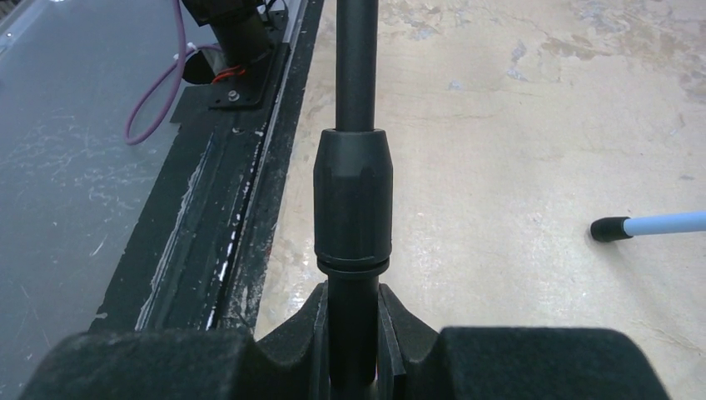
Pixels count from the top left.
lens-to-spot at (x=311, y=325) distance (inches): 3.6
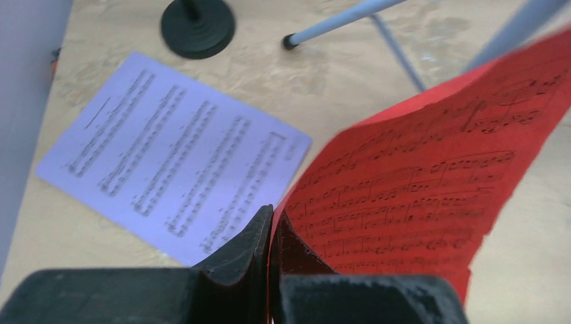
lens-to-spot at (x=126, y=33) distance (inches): 17.4
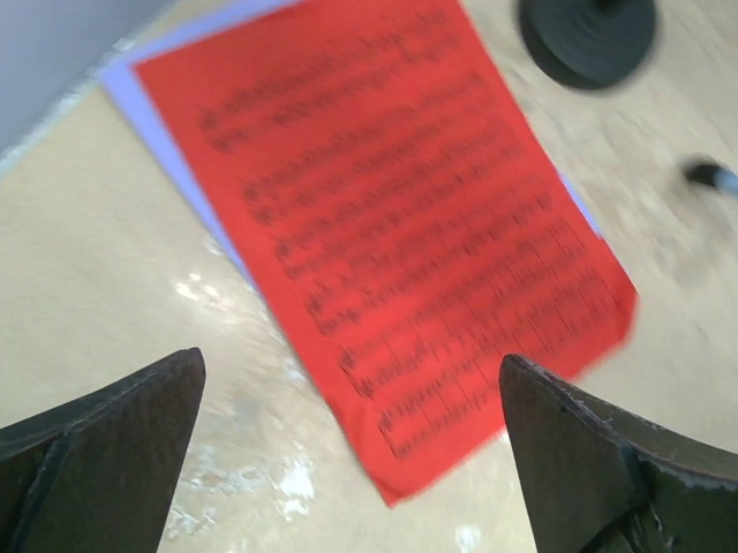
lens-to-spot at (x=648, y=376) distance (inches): 13.3
